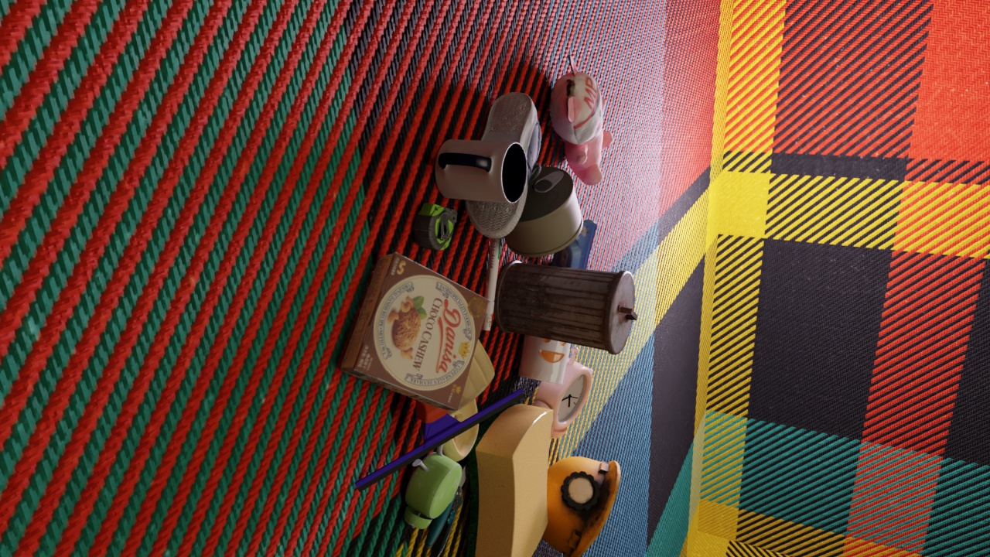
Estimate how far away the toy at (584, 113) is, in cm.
125.4
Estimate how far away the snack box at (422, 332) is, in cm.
83.4
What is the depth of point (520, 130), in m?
0.979
